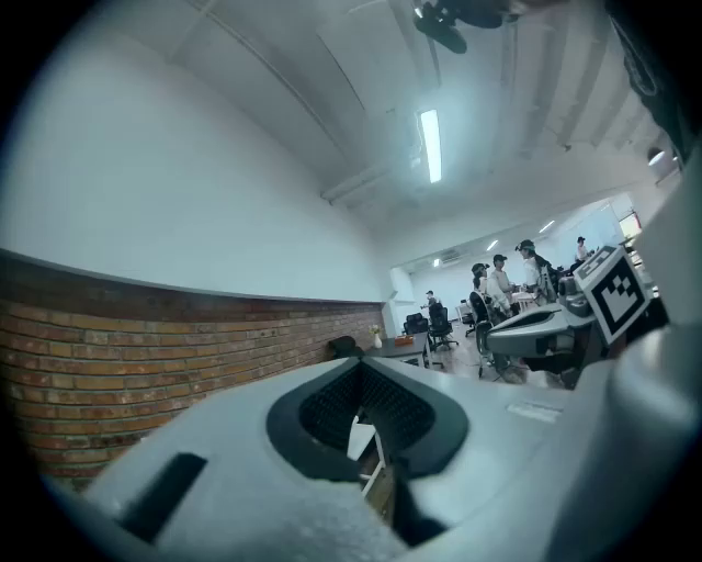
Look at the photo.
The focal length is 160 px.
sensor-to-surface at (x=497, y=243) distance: 4.69 m.
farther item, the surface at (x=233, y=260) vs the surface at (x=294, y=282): The surface at (x=294, y=282).
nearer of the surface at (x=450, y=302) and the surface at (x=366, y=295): The surface at (x=366, y=295).
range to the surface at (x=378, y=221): 3.36 m.
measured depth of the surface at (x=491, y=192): 2.43 m.
